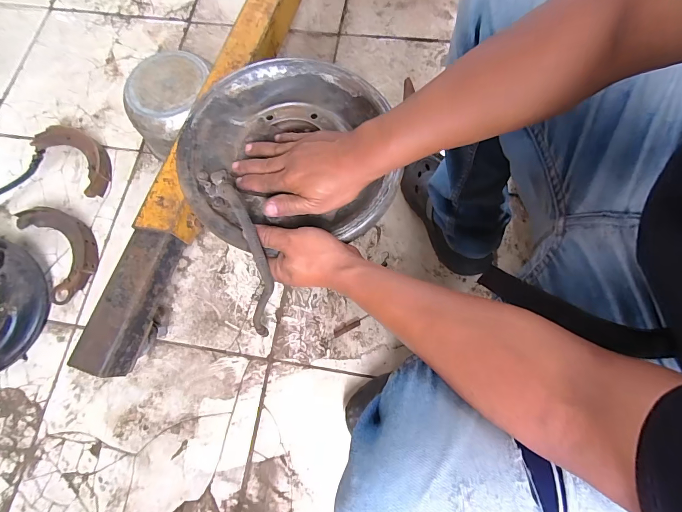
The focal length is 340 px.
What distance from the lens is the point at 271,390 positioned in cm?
63.8

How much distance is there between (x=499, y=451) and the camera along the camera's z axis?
22.2cm

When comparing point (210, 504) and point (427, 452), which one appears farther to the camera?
point (210, 504)

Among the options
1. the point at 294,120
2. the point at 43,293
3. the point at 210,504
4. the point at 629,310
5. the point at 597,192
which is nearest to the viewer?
the point at 629,310

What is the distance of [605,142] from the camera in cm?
34.0

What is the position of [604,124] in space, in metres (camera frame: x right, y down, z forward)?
(0.259, -0.129, 0.340)

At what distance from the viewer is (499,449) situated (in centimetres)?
22.3

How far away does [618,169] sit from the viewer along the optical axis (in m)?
0.333

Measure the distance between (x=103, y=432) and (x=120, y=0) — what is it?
1.053m

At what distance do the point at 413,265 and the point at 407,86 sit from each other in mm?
441

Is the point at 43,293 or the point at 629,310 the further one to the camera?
the point at 43,293

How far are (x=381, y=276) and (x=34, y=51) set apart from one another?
1128mm

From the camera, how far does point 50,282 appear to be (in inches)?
27.72

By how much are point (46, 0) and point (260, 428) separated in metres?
1.224

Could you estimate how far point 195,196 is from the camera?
0.394 metres

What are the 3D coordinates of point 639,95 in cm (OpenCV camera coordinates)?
(28.8, -15.5, 33.3)

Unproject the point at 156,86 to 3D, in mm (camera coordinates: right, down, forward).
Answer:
(-368, -336, 684)

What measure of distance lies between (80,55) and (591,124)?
43.79 inches

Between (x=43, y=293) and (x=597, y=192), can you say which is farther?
(x=43, y=293)

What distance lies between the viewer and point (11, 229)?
2.398ft

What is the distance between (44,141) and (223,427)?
0.741 metres

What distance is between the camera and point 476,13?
0.389 m

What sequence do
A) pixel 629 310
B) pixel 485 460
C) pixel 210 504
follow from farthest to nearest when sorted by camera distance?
pixel 210 504, pixel 629 310, pixel 485 460
